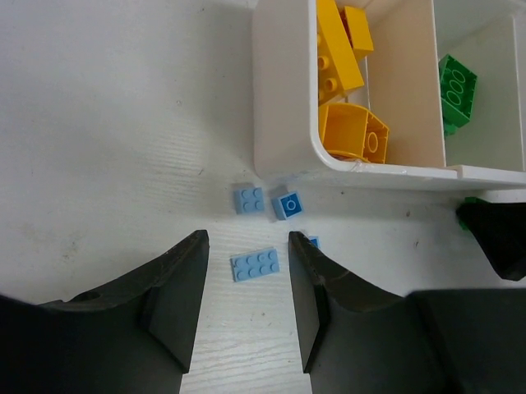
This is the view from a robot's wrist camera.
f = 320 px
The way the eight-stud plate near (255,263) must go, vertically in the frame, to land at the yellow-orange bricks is up.
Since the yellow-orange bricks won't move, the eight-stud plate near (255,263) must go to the right in the image to meet it.
